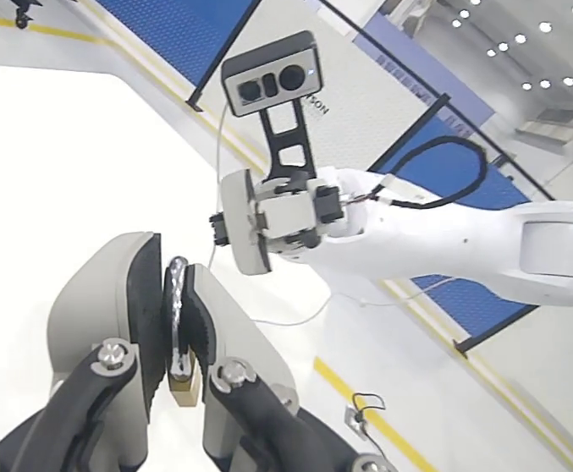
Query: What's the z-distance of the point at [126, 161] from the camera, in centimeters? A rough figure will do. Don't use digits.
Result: Fifty-six centimetres.
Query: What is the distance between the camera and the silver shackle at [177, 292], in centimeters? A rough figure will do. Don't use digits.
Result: Twelve centimetres.
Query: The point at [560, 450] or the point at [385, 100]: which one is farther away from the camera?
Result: The point at [560, 450].
